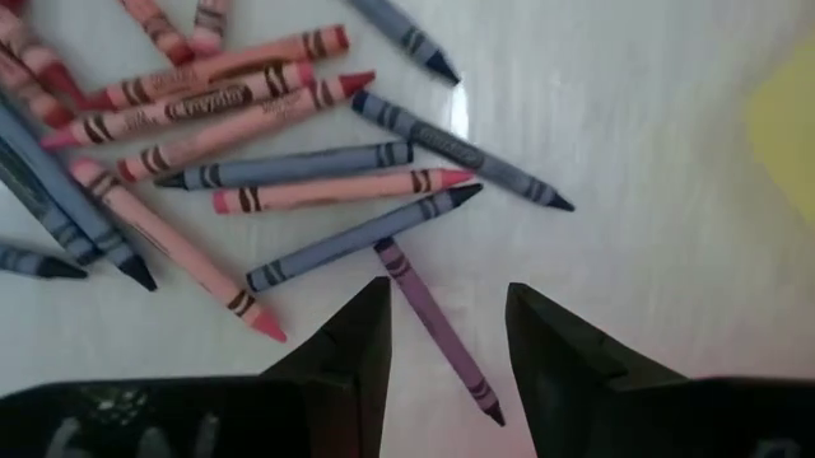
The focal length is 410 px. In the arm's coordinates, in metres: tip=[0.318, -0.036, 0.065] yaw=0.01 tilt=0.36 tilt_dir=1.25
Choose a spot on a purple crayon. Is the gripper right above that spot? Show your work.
Purple crayon: pixel (437, 330)
Where the gripper would land: (429, 283)
Offset right in the image: about 0.003 m
Offset up in the image: about -0.016 m
Image right, in the arm's axes = (cos(yaw), sin(yaw)) = (cos(0.01), sin(0.01)) = (1.000, 0.010)
Image up, in the arm's axes = (-sin(yaw), cos(yaw)) = (-0.010, 1.000)
Move = offset right * image right + offset up * image up = 0.003 * (1.000, 0.010) + (-0.016) * (-0.010, 1.000) = (0.003, -0.016) m
Target = tip + move = (0.318, -0.036) + (0.003, -0.016) = (0.321, -0.052) m
Length of the move = sqrt(0.003^2 + (-0.016)^2) = 0.016 m
Lined up (within 0.02 m)? 0.016 < 0.02, so yes
